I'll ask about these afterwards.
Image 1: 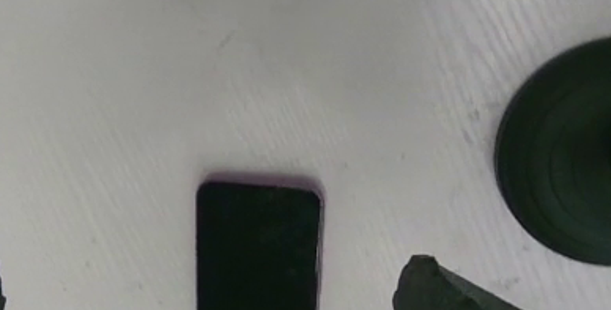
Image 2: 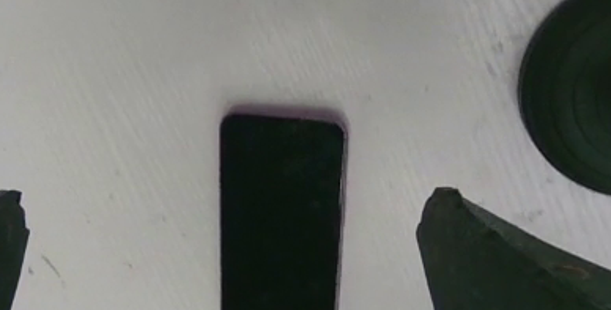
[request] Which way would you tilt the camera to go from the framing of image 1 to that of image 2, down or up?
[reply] down
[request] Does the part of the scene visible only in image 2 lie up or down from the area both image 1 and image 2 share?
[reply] down
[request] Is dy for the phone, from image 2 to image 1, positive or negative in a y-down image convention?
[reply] positive
